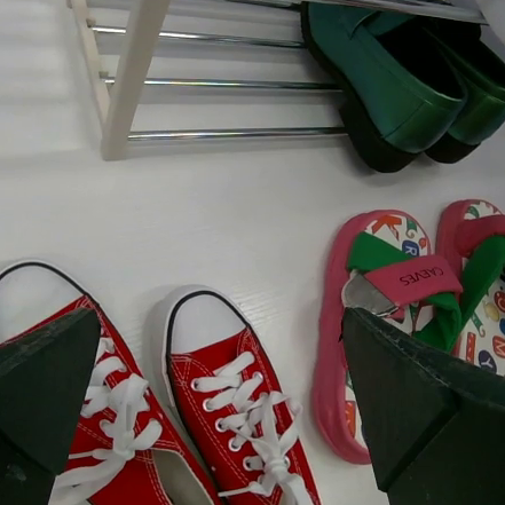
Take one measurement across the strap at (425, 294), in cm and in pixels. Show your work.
Physical size ~ 12.4 cm
Endpoints: (364, 232), (461, 330)
Size in pixels = sqrt((461 - 364)**2 + (330 - 232)**2) = 138 px
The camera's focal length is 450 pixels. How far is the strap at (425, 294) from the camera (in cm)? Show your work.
Depth = focal length * physical size / size in pixels = 450 * 12.4 / 138 = 40.4 cm
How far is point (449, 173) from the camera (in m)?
0.58
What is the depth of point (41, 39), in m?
0.41
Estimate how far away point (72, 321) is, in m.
0.13
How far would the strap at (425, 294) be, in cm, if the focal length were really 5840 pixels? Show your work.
Depth = focal length * physical size / size in pixels = 5840 * 12.4 / 138 = 524.8 cm
